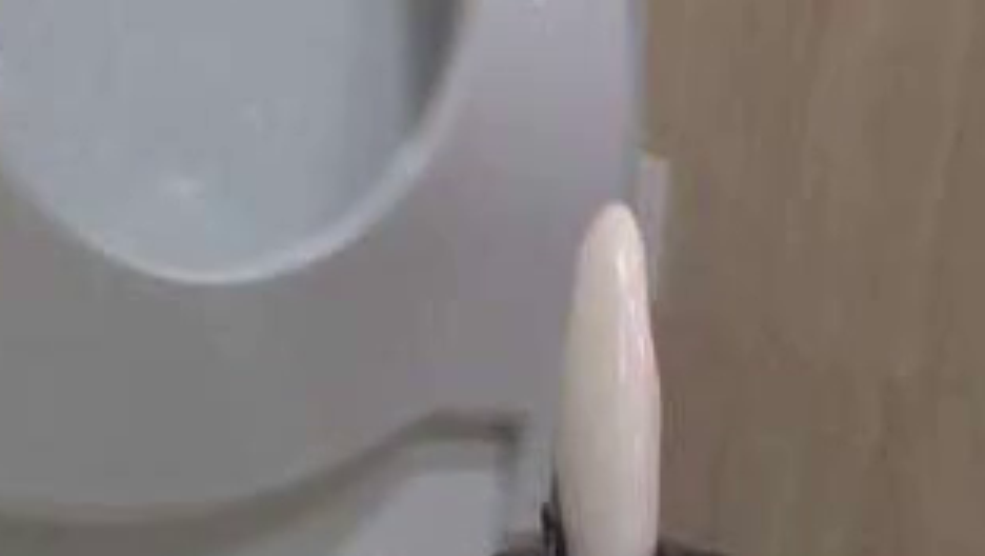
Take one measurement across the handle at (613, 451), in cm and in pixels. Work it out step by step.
True span ≈ 2.2 cm
Opposite edges: (554, 451), (661, 451)
Apparent span = 661 − 554 = 107 px
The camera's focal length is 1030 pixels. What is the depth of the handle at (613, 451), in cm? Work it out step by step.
Depth = focal length × true span / apparent span = 1030 × 2.2 / 107 = 21.2 cm
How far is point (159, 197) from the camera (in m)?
0.365
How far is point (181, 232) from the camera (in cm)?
36.7
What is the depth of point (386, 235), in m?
0.366
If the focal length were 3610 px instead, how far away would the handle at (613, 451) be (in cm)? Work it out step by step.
Depth = focal length × true span / apparent span = 3610 × 2.2 / 107 = 74.2 cm
